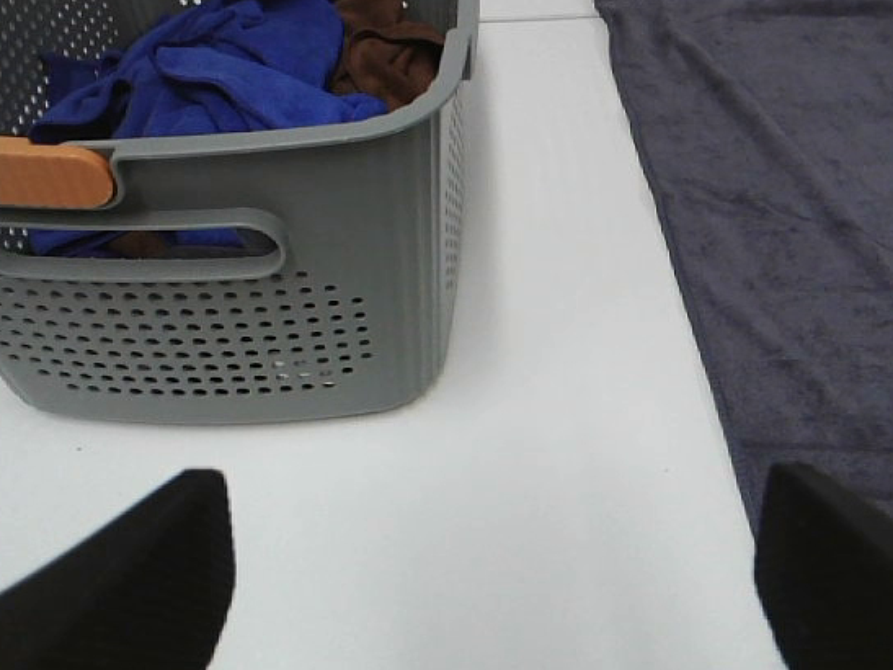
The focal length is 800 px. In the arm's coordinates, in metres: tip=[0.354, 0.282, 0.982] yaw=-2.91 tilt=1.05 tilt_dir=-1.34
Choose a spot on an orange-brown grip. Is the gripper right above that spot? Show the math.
Orange-brown grip: at (39, 174)
Spot straight below the gripper: below the picture
Error right in the picture ≈ -0.153 m
Error up in the picture ≈ 0.159 m
Picture right, in the arm's axes = (cos(yaw), sin(yaw)) = (cos(-2.91), sin(-2.91)) = (-0.973, -0.230)
Picture up, in the arm's axes = (-sin(yaw), cos(yaw)) = (0.230, -0.973)
Move = error right × picture right + error up × picture up = -0.153 × (-0.973, -0.230) + 0.159 × (0.230, -0.973) = (0.185, -0.120) m
Target = tip + move = (0.354, 0.282) + (0.185, -0.120) = (0.539, 0.162) m
Distance to move = √(0.185² + (-0.120)²) = 0.221 m
Lined up (within 0.02 m)? 0.221 ≥ 0.02, so no
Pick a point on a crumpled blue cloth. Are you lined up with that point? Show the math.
Crumpled blue cloth: at (222, 64)
Spot straight below the gripper: below the picture
Error right in the picture ≈ -0.156 m
Error up in the picture ≈ 0.363 m
Picture right, in the arm's axes = (cos(yaw), sin(yaw)) = (cos(-2.91), sin(-2.91)) = (-0.973, -0.230)
Picture up, in the arm's axes = (-sin(yaw), cos(yaw)) = (0.230, -0.973)
Move = error right × picture right + error up × picture up = -0.156 × (-0.973, -0.230) + 0.363 × (0.230, -0.973) = (0.235, -0.317) m
Target = tip + move = (0.354, 0.282) + (0.235, -0.317) = (0.589, -0.035) m
Distance to move = √(0.235² + (-0.317)²) = 0.395 m
Lined up (within 0.02 m)? 0.395 ≥ 0.02, so no
